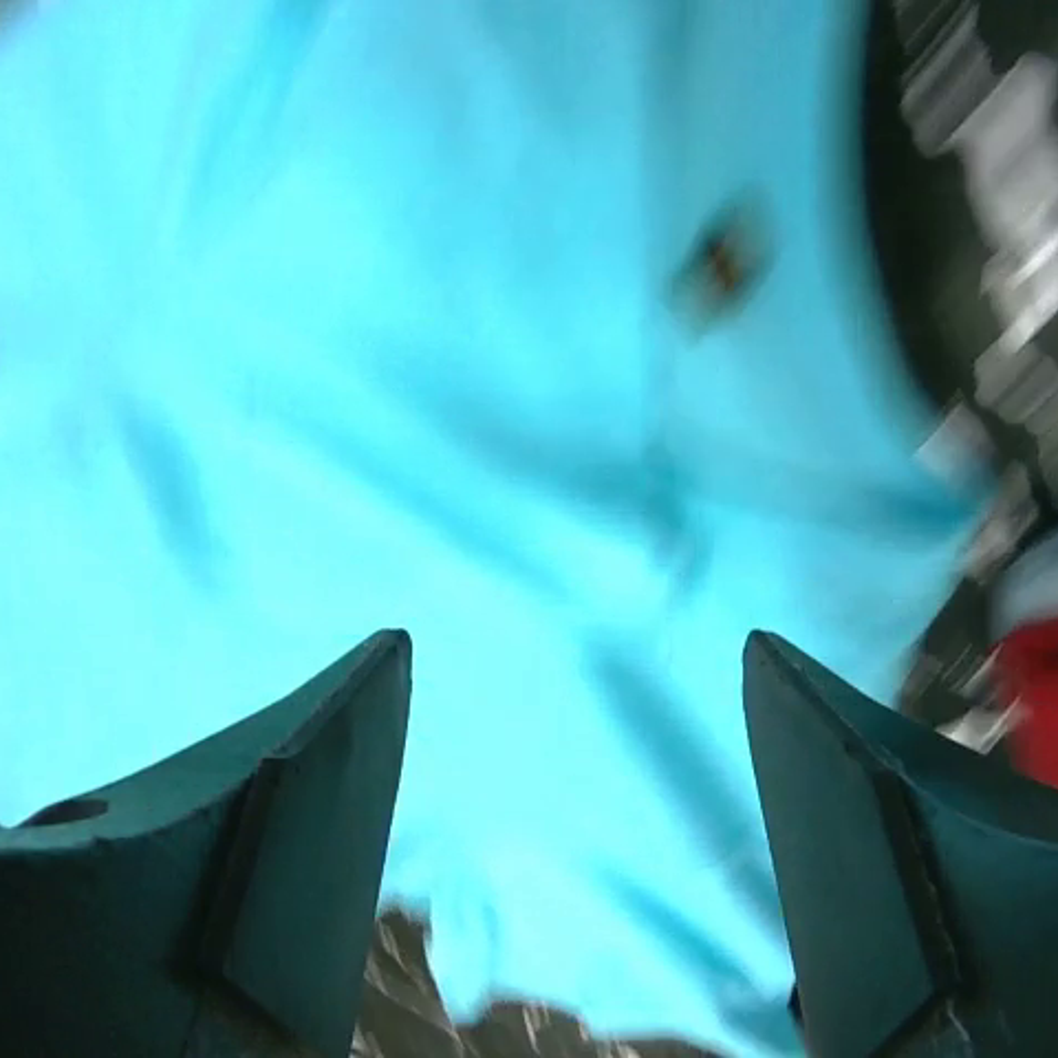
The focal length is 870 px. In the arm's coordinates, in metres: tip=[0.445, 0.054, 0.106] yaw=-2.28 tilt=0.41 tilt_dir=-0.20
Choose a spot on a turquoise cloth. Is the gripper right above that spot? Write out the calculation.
Turquoise cloth: at (283, 347)
Where the gripper would land: (649, 444)
Gap right in the picture ~ -0.098 m
Gap up in the picture ~ 0.023 m
Picture right, in the arm's axes = (cos(yaw), sin(yaw)) = (cos(-2.28), sin(-2.28)) = (-0.651, -0.759)
Picture up, in the arm's axes = (-sin(yaw), cos(yaw)) = (0.759, -0.651)
Move = gap right * picture right + gap up * picture up = -0.098 * (-0.651, -0.759) + 0.023 * (0.759, -0.651) = (0.081, 0.059) m
New position = tip + move = (0.445, 0.054) + (0.081, 0.059) = (0.526, 0.113) m
Distance to move = sqrt(0.081**2 + 0.059**2) = 0.100 m
Lined up (within 0.02 m)? 0.100 >= 0.02, so no
